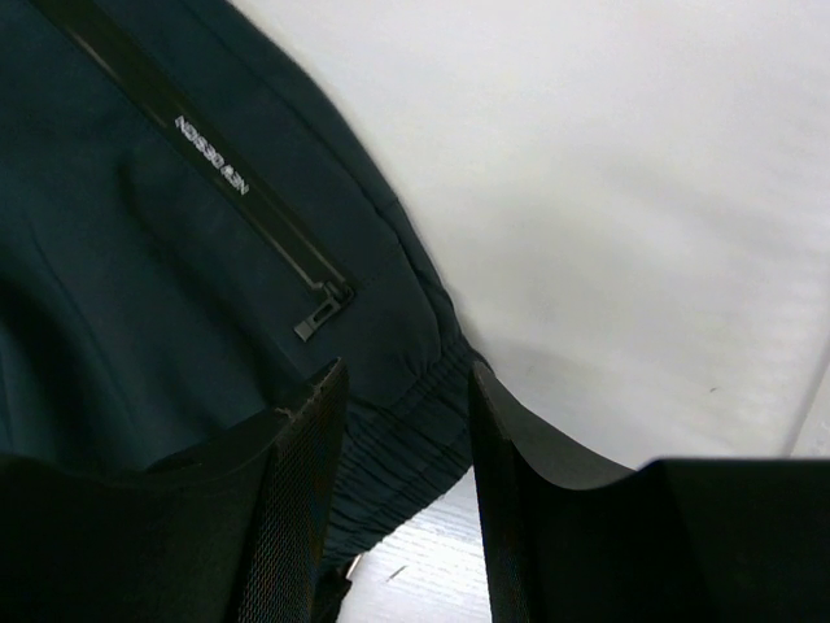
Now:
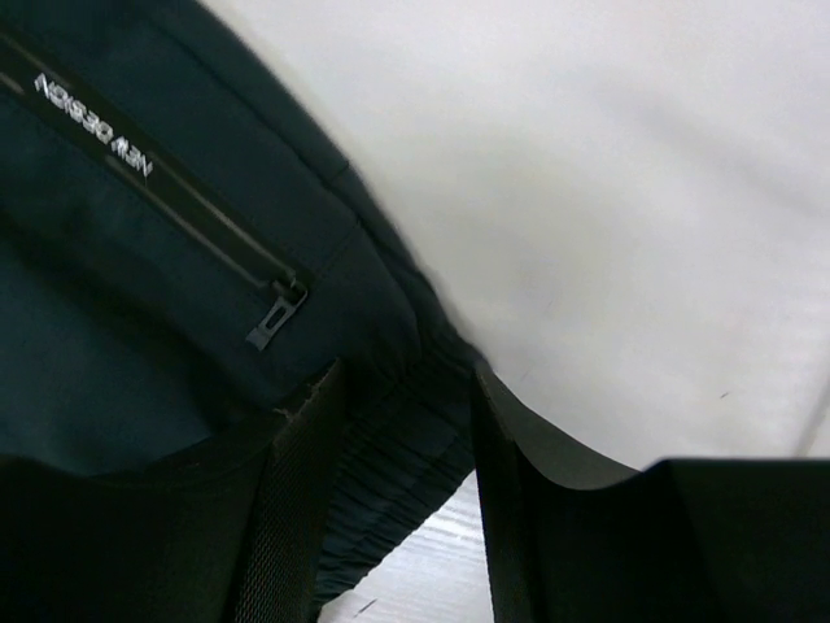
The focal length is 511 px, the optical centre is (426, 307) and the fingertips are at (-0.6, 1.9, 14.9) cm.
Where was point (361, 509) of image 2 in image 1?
[379, 485]
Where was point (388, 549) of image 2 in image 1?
[400, 521]
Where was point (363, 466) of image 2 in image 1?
[383, 449]
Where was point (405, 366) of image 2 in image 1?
[426, 364]
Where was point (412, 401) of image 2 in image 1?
[430, 395]
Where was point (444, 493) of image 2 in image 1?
[451, 478]
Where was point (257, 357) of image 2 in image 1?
[302, 345]
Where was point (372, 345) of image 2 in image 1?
[403, 347]
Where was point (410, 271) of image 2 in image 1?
[435, 288]
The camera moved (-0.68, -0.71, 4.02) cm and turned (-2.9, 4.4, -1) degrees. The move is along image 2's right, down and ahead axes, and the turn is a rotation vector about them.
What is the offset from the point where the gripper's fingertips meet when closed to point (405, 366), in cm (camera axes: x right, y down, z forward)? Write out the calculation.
Match in image 1: (426, 364)
Lens distortion: small
Without the rotation = (426, 364) rotated by (2.9, -4.4, 1) degrees = (386, 338)
Parallax in y = 338 − 366 = -28 px
Pixels from centre = 338 − 307 = 31 px
Depth = (focal length × move down − pixels from centre × move ahead) ÷ parallax = (511 × (-0.71) − 31 × 4.02) ÷ (-28) = (-362.81 − 124.62) ÷ (-28) = -487.43 ÷ (-28) = 17.4 cm
Right of the camera = (x − centre x) × depth ÷ focal length = (405 − 426) × 17.4 ÷ 511 = -0.7 cm
Down from the camera = (y − centre y) × depth ÷ focal length = (366 − 307) × 17.4 ÷ 511 = 2.0 cm
Offset = (right, down, depth) − fingertips = (-0.7, 2.0, 17.4) − (-0.6, 1.9, 14.9) = (-0.1, 0.1, 2.5) cm
Is that point where the fingertips would close? no
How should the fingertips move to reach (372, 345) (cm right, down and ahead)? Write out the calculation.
Match in image 1: (403, 347)
Lens distortion: small
Without the rotation = (403, 347) rotated by (2.9, -4.4, 1) degrees = (363, 320)
Parallax in y = 320 − 345 = -25 px
Pixels from centre = 320 − 307 = 13 px
Depth = (focal length × move down − pixels from centre × move ahead) ÷ parallax = (511 × (-0.71) − 13 × 4.02) ÷ (-25) = (-362.81 − 52.26) ÷ (-25) = -415.07 ÷ (-25) = 16.6 cm
Right of the camera = (x − centre x) × depth ÷ focal length = (372 − 426) × 16.6 ÷ 511 = -1.8 cm
Down from the camera = (y − centre y) × depth ÷ focal length = (345 − 307) × 16.6 ÷ 511 = 1.2 cm
Offset = (right, down, depth) − fingertips = (-1.8, 1.2, 16.6) − (-0.6, 1.9, 14.9) = (-1.2, -0.7, 1.7) cm
Is that point where the fingertips would close? no
